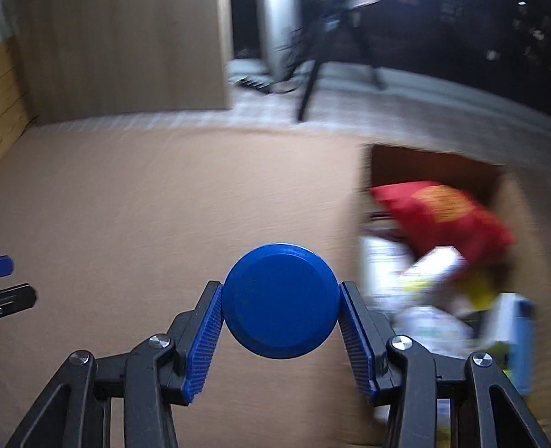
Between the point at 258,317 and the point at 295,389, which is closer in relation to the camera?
the point at 258,317

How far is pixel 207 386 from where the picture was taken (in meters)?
0.194

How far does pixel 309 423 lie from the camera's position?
172 millimetres

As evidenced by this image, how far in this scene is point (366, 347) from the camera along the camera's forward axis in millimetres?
73

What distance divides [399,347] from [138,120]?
0.503 metres

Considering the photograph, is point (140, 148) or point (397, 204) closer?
point (397, 204)

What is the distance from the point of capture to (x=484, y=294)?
0.208 m

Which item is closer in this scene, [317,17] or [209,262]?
[209,262]

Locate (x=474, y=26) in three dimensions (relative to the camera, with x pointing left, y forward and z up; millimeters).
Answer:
(-361, 318, 355)

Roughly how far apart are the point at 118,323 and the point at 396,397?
25.1 cm

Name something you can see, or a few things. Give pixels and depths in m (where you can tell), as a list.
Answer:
- cardboard box (358,218)
- red bag (437,213): 0.191 m
- round blue lid-like disc (280,301): 0.101 m

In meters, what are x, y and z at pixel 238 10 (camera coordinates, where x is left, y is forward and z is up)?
(0.069, 0.399, 0.383)

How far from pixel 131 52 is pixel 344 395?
0.535m

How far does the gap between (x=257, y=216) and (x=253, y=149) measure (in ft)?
0.349

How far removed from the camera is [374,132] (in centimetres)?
36.2

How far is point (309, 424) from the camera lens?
0.172 m

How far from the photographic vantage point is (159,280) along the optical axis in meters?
0.251

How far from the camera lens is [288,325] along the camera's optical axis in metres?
0.097
